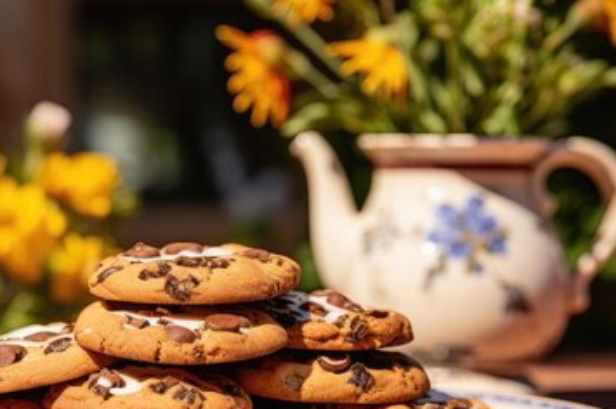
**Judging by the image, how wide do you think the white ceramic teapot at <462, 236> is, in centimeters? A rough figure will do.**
About 20 centimeters

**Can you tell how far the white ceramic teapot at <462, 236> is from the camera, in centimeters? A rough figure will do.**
About 150 centimeters

